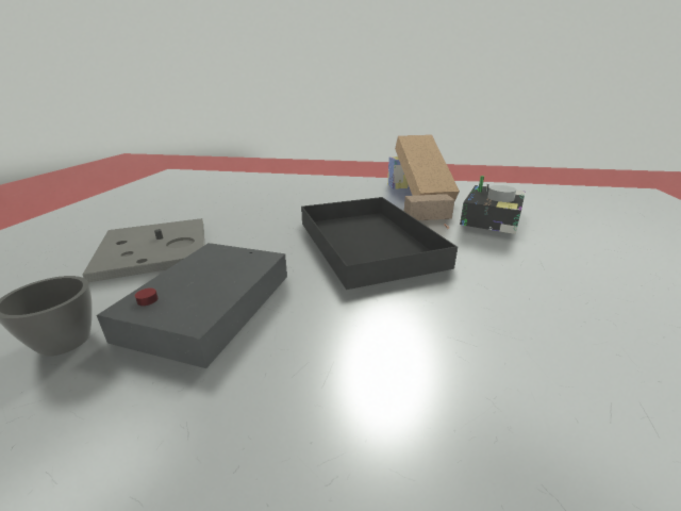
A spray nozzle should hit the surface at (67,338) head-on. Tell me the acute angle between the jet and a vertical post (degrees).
~72°
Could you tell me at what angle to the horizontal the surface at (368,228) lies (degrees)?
~0°
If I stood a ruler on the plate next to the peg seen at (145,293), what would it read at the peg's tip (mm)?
~9 mm
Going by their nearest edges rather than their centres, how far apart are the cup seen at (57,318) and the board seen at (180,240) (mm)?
~97 mm
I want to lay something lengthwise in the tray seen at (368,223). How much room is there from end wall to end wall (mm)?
~240 mm
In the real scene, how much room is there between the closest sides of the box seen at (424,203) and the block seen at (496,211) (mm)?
~19 mm
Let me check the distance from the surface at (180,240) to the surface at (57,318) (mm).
~259 mm
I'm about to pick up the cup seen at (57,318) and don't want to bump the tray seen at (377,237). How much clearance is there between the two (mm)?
~274 mm
